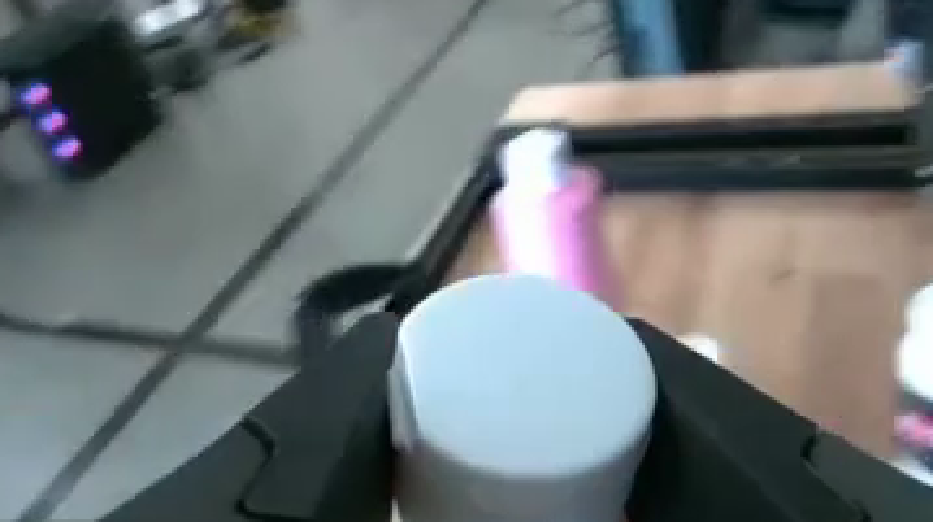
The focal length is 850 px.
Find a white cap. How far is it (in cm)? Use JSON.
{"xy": [521, 375], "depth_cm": 8.3}
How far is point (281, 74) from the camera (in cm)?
401.0
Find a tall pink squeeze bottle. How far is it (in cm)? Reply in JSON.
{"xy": [544, 209], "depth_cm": 40.5}
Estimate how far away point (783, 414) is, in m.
0.08
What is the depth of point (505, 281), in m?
0.09
